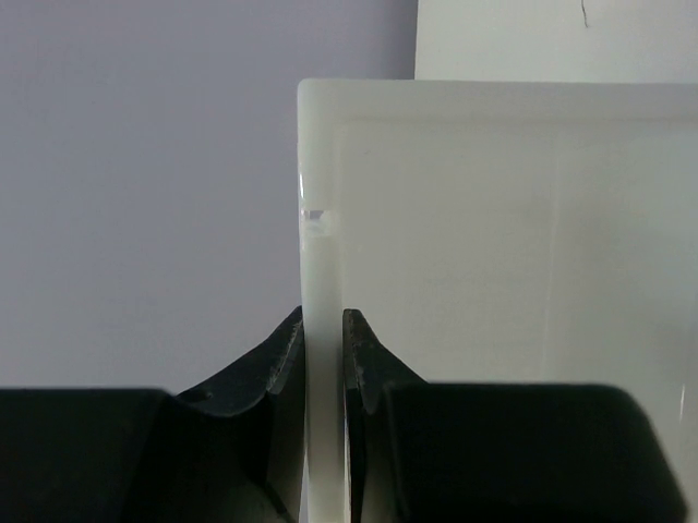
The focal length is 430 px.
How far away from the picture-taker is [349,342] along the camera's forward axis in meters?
0.108

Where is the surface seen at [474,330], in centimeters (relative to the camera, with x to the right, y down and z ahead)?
(5.8, 2.7, 18.8)

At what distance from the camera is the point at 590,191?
17.2 cm

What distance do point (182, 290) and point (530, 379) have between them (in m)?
0.336

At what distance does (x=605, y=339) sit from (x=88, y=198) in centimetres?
39.1

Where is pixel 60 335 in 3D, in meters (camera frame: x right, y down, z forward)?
(-0.266, 0.062, 0.395)

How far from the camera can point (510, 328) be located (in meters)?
0.187

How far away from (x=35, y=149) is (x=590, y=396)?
1.383 ft

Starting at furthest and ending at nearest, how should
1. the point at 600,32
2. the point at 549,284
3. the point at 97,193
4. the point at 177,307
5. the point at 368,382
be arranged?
the point at 177,307 > the point at 97,193 > the point at 600,32 > the point at 549,284 > the point at 368,382

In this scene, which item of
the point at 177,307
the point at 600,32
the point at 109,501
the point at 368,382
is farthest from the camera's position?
the point at 177,307

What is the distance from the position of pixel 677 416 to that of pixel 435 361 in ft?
0.360

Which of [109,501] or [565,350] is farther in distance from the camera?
[565,350]

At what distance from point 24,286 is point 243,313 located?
0.195m

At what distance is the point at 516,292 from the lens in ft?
0.603

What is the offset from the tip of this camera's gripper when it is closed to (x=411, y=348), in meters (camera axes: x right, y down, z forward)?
(0.035, 0.018, 0.037)

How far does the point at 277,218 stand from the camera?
1.398 feet

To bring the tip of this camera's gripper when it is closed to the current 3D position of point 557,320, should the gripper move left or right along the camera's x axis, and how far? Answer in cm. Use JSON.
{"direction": "right", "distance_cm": 9.8}

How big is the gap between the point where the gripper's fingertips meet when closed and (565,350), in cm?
11.1

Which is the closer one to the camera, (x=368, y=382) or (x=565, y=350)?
(x=368, y=382)

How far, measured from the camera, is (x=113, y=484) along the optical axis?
30 millimetres

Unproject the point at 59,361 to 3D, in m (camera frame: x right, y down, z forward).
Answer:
(-0.273, 0.089, 0.403)

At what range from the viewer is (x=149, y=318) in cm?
41.8

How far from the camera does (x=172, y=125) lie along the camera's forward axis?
36.7 centimetres

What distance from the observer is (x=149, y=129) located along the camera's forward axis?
1.188 feet

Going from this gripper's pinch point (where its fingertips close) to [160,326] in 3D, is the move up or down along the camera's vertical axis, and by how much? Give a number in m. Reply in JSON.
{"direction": "down", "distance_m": 0.041}

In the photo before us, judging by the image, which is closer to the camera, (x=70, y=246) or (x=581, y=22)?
(x=581, y=22)
